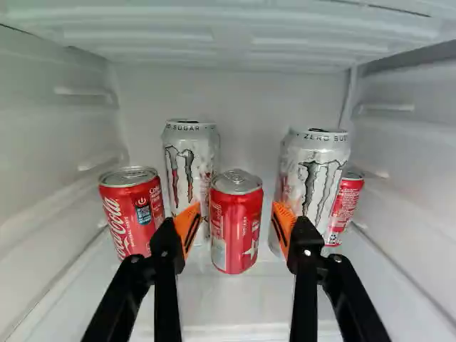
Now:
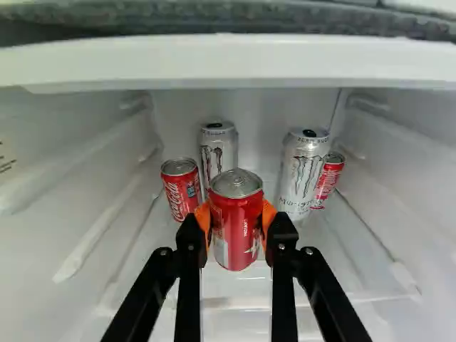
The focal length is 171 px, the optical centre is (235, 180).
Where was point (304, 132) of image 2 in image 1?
[311, 130]
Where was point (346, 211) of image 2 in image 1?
[369, 250]
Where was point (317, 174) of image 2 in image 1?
[334, 190]
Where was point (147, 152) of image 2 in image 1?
[96, 160]
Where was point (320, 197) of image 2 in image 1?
[335, 229]
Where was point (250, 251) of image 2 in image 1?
moved
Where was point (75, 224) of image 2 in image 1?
out of view
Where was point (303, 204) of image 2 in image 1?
hidden
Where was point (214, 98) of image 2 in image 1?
[195, 101]
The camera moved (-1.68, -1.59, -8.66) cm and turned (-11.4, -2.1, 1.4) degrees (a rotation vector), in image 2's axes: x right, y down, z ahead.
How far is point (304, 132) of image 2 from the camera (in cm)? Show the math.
Same point in image 1: (311, 130)
Lens distortion: small
With the camera's turn undone = (311, 130) rotated by (11.4, 2.1, -1.4) degrees = (324, 87)
Shift in y = 87 - 132 = -45 px
Pixels from centre = 87 - 180 = -93 px
Depth = (focal length · move down - pixels from centre · move ahead) / shift = (171 · (-1.59) - (-93) · (-8.66)) / (-45) = (-271.89 - 805.38) / (-45) = -1077.27 / (-45) = 23.9 cm
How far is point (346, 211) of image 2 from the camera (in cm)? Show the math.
Same point in image 1: (369, 250)
Lens distortion: small
With the camera's turn undone = (369, 250) rotated by (11.4, 2.1, -1.4) degrees = (373, 211)
Shift in x = 373 - 346 = 27 px
Pixels from centre = 373 - 235 = 138 px
Depth = (focal length · move right - pixels from centre · move ahead) / shift = (171 · (-1.68) - 138 · (-8.66)) / 27 = (-287.28 - (-1195.08)) / 27 = 907.8 / 27 = 33.6 cm
